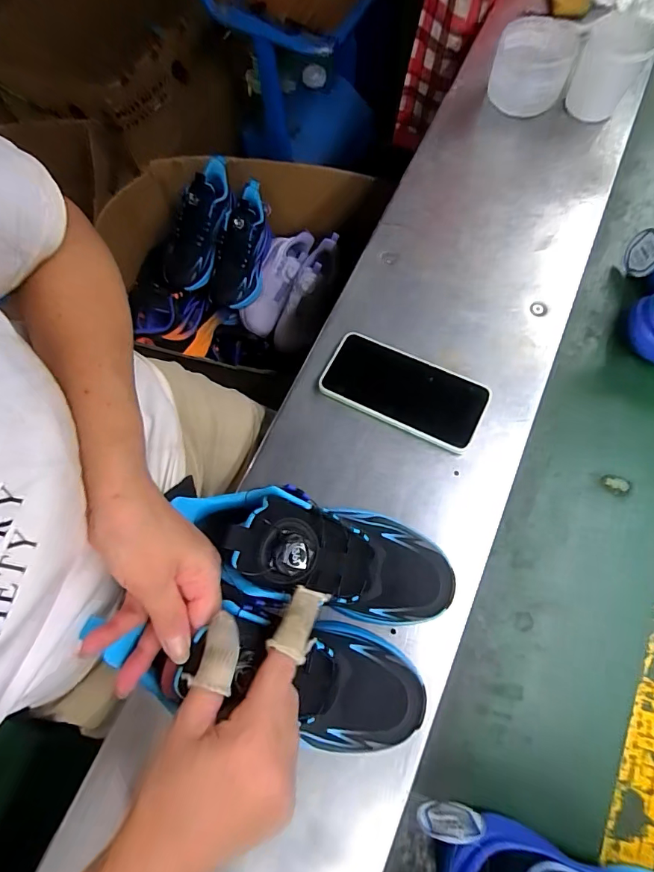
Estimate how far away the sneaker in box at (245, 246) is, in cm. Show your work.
Edge pixels: (257, 182), (226, 310)
True span parallel to the image plane ≈ 25.3 cm
Span in pixels = √((257 - 226)² + (310 - 182)²) = 132 px
Focal length ≈ 440 px
Distance from the camera = focal length · true span / span in pixels = 440 · 25.3 / 132 = 84.3 cm
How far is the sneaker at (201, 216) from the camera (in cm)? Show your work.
Edge pixels: (219, 157), (179, 291)
True span parallel to the image plane ≈ 25.4 cm
Span in pixels = √((219 - 179)² + (291 - 157)²) = 140 px
Distance from the camera = focal length · true span / span in pixels = 440 · 25.4 / 140 = 79.8 cm
